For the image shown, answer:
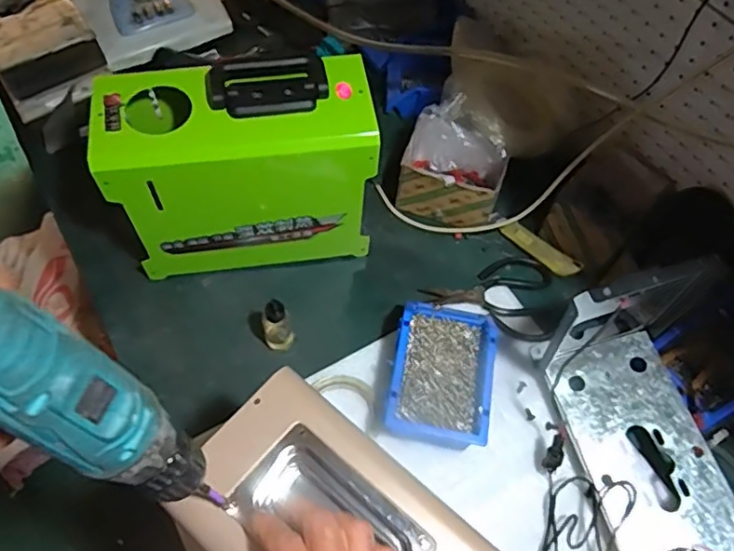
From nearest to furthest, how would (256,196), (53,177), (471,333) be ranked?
1. (471,333)
2. (256,196)
3. (53,177)

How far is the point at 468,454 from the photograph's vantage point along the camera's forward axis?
710 mm

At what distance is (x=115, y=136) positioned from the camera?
24.37 inches

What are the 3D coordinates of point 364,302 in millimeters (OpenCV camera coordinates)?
(-3, 37, 811)

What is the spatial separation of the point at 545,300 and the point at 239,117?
1.554 ft

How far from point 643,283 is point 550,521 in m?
0.309

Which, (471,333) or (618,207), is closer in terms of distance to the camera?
(471,333)

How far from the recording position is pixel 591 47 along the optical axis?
2.736 ft

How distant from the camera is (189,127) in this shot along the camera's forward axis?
24.78 inches

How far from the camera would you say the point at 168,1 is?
0.992 meters

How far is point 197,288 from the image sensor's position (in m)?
0.810

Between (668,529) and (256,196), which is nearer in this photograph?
(668,529)

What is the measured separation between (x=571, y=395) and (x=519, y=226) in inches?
10.58

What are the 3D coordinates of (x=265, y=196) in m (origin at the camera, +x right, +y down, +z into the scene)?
(-0.144, -0.111, 0.837)

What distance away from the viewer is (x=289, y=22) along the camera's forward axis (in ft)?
3.455

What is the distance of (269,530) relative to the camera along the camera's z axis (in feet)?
1.254

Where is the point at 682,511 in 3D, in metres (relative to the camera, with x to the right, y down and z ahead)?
(0.336, 0.251, 0.633)

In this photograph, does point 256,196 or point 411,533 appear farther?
point 256,196

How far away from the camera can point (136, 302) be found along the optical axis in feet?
2.594

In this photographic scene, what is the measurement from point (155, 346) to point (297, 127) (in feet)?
1.105

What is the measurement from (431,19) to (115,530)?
122.2cm

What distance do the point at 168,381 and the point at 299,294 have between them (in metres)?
0.201

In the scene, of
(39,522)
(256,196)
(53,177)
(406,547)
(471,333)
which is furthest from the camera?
(39,522)
